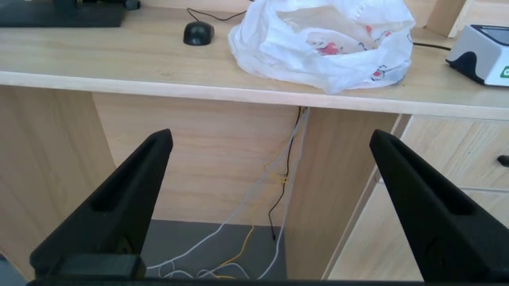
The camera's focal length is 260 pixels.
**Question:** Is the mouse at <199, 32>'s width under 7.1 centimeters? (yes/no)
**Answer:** yes

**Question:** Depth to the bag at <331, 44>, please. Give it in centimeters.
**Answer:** approx. 49.0 centimeters

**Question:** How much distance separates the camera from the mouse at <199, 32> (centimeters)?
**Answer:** approx. 46.5 centimeters

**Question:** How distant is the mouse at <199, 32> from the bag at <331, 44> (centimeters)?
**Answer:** approx. 24.7 centimeters

